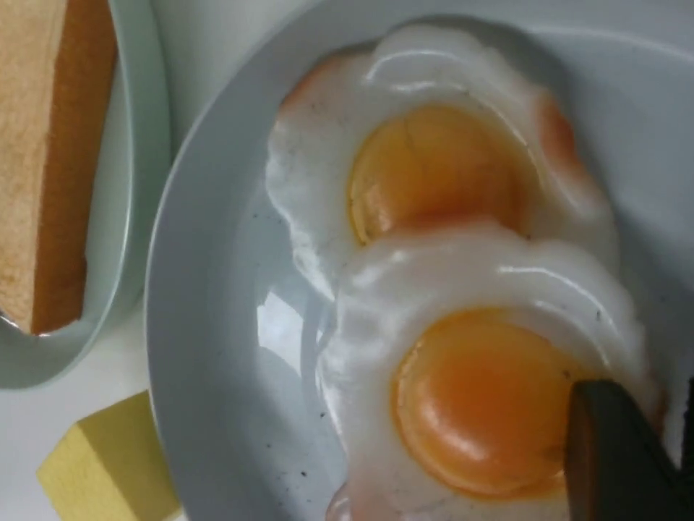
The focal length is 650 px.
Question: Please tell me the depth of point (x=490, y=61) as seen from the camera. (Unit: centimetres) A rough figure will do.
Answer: 13 centimetres or so.

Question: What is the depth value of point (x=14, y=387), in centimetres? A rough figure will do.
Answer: It's about 23 centimetres away.

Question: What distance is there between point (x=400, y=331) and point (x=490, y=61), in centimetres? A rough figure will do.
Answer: 6 centimetres

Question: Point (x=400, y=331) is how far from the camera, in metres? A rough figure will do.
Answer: I'd estimate 0.13 metres.

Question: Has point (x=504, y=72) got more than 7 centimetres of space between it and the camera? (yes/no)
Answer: Yes.

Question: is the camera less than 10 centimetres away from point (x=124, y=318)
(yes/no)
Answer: No.

